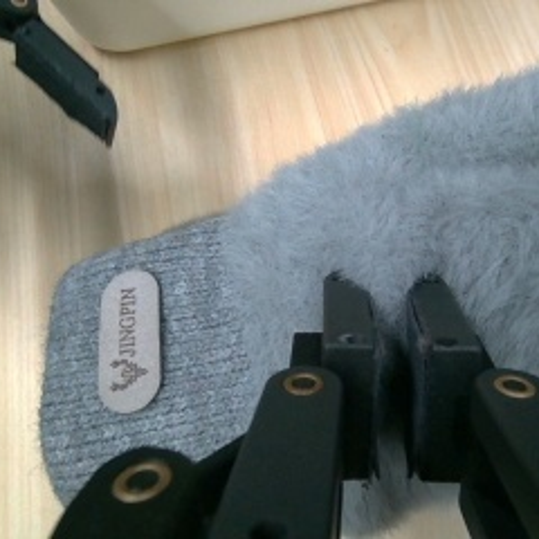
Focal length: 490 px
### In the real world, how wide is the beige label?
2.8 centimetres

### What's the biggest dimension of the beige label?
6.4 centimetres

